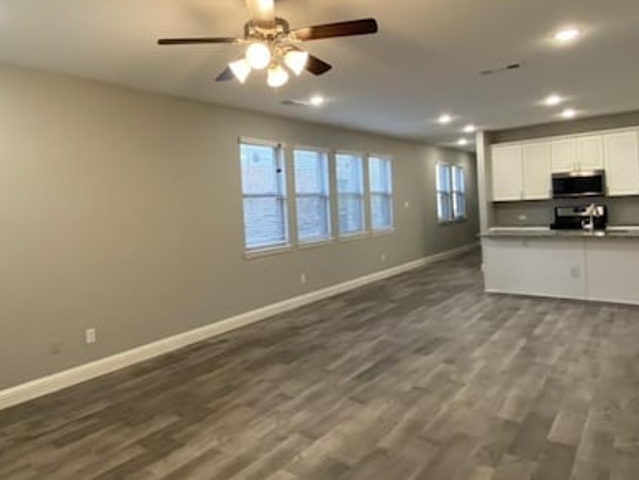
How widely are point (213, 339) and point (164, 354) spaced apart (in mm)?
610

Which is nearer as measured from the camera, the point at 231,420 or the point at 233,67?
the point at 233,67

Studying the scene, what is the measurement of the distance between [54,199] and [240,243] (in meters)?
2.29

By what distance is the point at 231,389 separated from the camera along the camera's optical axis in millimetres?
3628

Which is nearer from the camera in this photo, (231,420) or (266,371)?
(231,420)

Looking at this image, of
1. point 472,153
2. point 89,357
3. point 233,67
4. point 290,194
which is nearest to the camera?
point 233,67

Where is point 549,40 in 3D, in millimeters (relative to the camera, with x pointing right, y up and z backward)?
(1778, 1585, -3742)

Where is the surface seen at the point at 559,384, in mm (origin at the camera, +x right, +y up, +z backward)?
(1760, -1064, -3739)

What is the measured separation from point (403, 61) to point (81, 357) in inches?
151

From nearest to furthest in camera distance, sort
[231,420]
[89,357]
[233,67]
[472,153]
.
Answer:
[233,67], [231,420], [89,357], [472,153]

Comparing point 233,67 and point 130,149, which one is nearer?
point 233,67

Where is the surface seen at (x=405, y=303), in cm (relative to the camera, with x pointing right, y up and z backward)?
(112, -85, -645)

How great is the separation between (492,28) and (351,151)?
432cm

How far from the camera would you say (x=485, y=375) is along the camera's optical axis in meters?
3.89

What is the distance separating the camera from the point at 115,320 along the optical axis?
4.09m

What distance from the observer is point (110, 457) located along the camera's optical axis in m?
2.65

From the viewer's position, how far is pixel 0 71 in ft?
10.5

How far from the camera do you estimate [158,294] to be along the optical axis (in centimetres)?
448

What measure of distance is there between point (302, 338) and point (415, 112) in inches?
136

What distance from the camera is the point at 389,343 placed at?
4.76 meters

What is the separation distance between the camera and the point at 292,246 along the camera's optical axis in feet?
20.6

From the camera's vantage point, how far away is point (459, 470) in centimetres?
258

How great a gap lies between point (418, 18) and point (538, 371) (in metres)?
2.91
